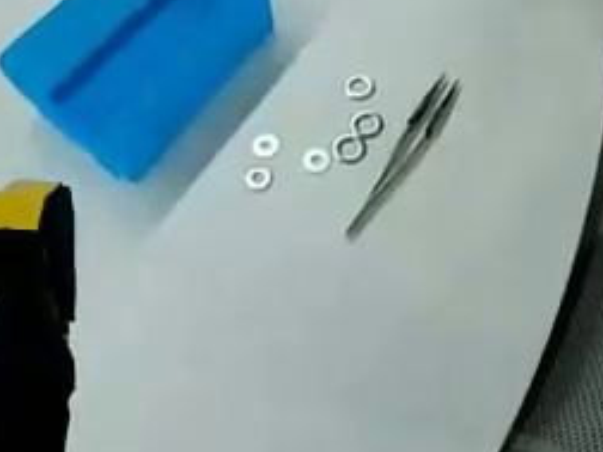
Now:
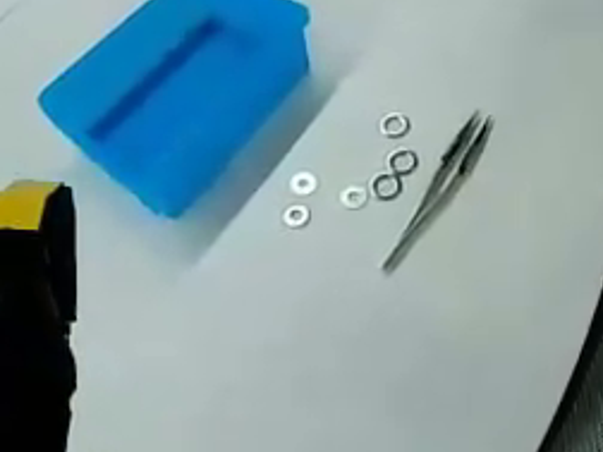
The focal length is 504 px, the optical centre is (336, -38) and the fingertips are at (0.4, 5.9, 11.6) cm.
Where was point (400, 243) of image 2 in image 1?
[364, 208]
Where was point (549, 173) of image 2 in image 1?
[517, 140]
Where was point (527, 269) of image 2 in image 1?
[496, 237]
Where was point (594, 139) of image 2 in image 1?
[565, 108]
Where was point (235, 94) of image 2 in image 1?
[196, 52]
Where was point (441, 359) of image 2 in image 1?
[408, 331]
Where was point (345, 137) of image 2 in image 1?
[309, 98]
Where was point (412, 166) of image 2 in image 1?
[378, 129]
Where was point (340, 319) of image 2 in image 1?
[304, 286]
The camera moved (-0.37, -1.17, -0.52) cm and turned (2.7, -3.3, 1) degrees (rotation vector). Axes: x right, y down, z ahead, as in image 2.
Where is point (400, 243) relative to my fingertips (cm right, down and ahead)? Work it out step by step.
Same point in image 1: (364, 208)
Lens distortion: too large to triangulate
Estimated depth ≈ 24.4 cm
Right of the camera ≈ 3.5 cm
Down from the camera ≈ 15.5 cm
Offset = (right, down, depth) - fingertips = (3.5, 15.5, 24.4) - (0.4, 5.9, 11.6) = (3.1, 9.6, 12.8) cm
Is that point where the fingertips would close? no
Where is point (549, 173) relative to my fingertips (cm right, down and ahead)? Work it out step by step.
Same point in image 1: (517, 140)
Lens distortion: too large to triangulate
Estimated depth ≈ 26.5 cm
Right of the camera ≈ 12.8 cm
Down from the camera ≈ 12.7 cm
Offset = (right, down, depth) - fingertips = (12.8, 12.7, 26.5) - (0.4, 5.9, 11.6) = (12.4, 6.8, 14.9) cm
Is that point where the fingertips would close? no
